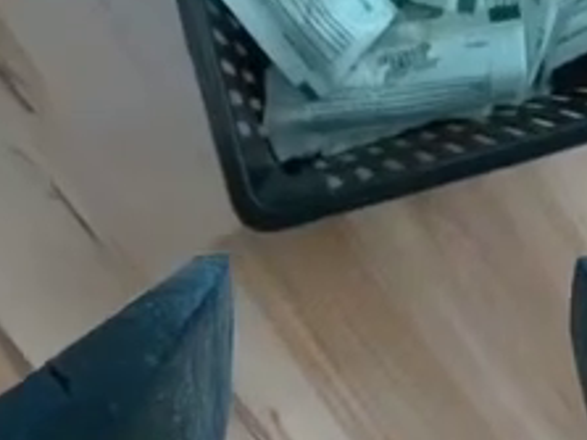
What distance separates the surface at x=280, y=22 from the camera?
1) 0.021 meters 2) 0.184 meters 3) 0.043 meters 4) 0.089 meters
2
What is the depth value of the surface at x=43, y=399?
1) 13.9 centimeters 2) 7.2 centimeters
2
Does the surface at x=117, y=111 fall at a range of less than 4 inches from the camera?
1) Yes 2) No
2
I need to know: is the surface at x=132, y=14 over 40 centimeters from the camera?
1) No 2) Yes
1
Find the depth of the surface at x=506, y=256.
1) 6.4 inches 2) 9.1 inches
2
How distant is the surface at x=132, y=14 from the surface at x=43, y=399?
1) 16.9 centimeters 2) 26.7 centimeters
1
